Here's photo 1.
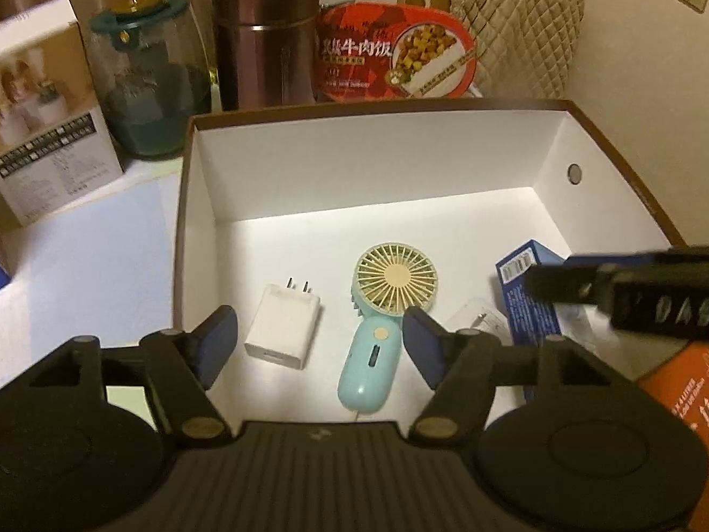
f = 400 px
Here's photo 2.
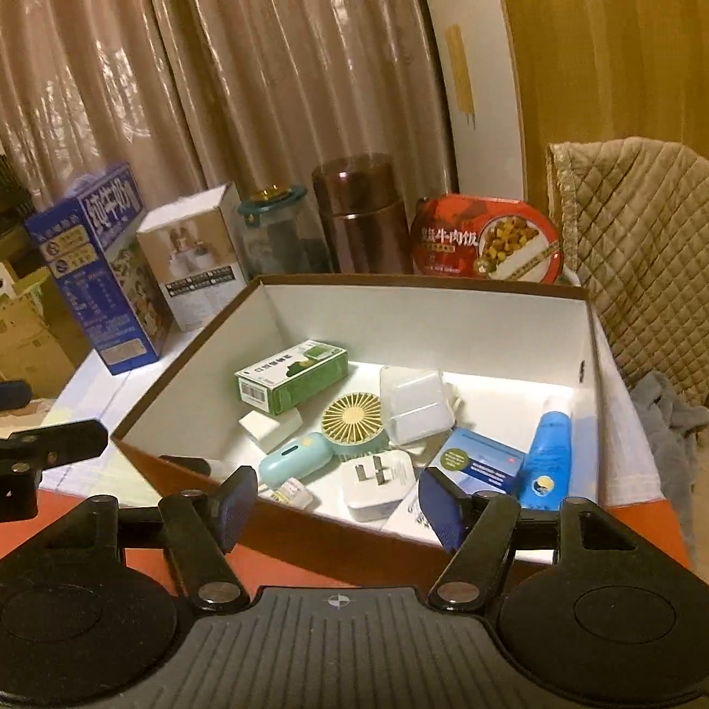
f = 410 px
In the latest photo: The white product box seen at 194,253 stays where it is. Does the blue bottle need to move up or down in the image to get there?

up

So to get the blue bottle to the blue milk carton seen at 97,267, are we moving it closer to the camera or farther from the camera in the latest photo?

farther

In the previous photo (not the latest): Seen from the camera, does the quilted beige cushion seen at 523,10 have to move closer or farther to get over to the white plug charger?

closer

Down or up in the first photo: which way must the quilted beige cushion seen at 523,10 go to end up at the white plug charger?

down

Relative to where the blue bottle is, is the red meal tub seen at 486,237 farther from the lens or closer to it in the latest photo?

farther

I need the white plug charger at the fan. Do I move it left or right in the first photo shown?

right

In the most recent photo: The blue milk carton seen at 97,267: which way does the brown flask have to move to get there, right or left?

left

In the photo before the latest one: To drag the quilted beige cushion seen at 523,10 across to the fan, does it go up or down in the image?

down

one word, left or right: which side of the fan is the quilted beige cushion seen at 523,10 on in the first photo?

right

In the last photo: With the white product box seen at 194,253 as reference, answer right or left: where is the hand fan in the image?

right

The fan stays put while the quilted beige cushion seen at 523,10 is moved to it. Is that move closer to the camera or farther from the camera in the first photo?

closer

